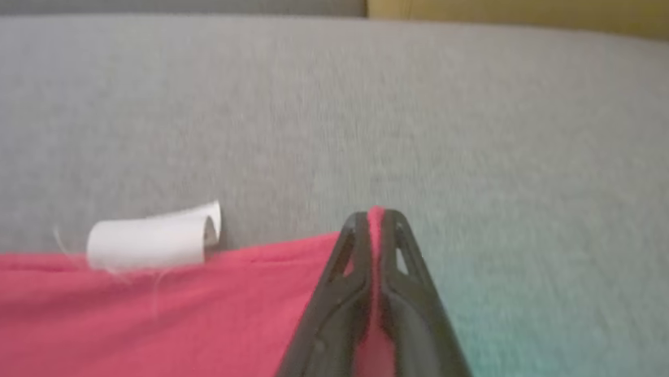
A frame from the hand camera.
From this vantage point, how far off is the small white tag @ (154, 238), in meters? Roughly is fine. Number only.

0.13

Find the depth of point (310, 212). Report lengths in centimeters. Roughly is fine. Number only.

15

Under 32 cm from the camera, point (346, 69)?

Yes

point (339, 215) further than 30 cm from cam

No

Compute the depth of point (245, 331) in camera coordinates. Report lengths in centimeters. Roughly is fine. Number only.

12

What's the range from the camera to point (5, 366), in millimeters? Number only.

113

